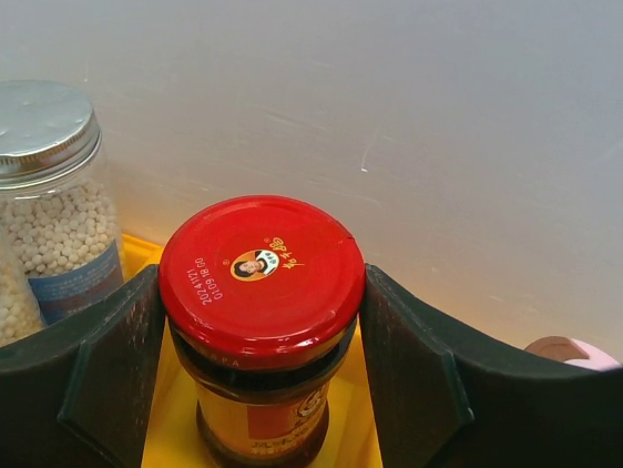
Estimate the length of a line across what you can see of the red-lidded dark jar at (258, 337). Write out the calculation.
True size ≈ 5.4 cm
Edges: (168, 316), (342, 357)
Size in pixels = √((342 - 168)² + (357 - 316)²) = 179 px
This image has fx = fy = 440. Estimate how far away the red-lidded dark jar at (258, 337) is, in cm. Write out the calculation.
Distance from the camera = focal length × true size / size in pixels = 440 × 5.4 / 179 = 13.3 cm
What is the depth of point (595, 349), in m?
0.164
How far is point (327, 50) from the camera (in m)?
0.179
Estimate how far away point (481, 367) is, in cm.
6.4
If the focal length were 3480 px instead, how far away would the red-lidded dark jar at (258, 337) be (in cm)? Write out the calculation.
Distance from the camera = focal length × true size / size in pixels = 3480 × 5.4 / 179 = 105.0 cm
